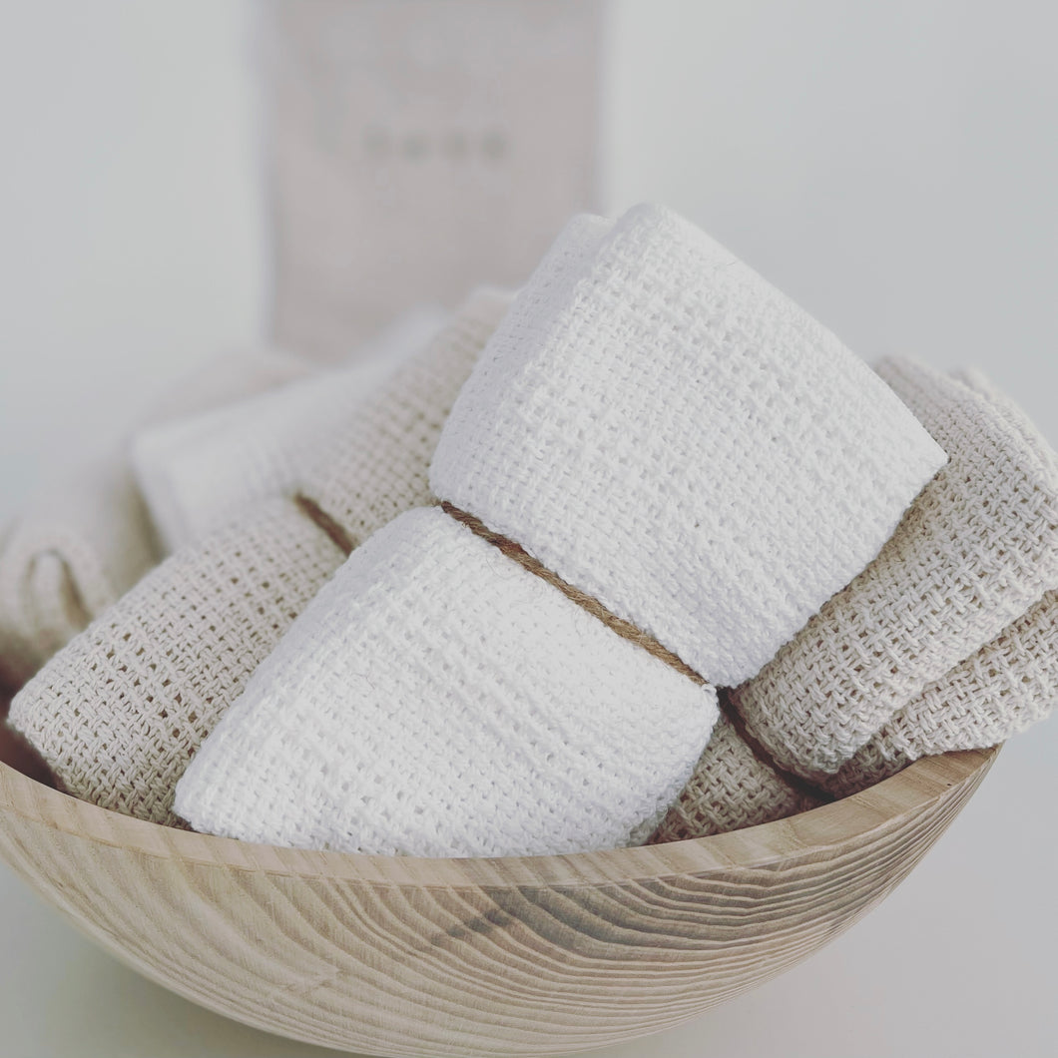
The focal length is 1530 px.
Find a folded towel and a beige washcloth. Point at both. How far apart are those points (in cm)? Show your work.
Folded towel: at (595, 514), depth ~ 31.0 cm
Beige washcloth: at (234, 596), depth ~ 34.4 cm
Offset in the image plane ~ 8.2 cm
Depth offset = 34.4 - 31.0 = 3.4 cm
Total distance = sqrt(offset in the image plane**2 + depth offset**2) = sqrt(8.2**2 + 3.4**2) = 8.9 cm
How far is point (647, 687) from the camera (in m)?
0.313
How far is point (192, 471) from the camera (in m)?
0.437
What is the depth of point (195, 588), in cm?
34.4
